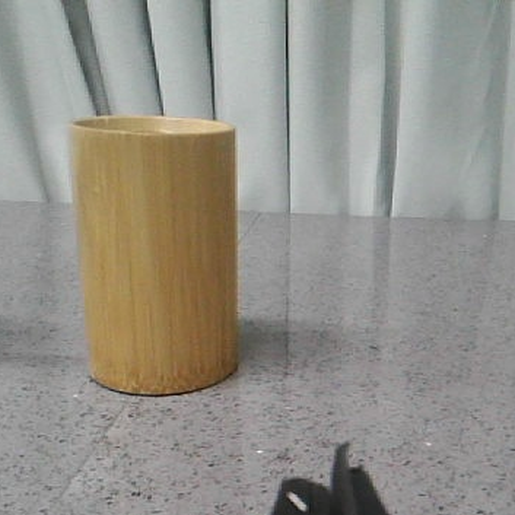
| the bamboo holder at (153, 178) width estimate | 7.6 cm |
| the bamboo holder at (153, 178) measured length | 14.9 cm |
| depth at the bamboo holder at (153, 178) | 32.5 cm |
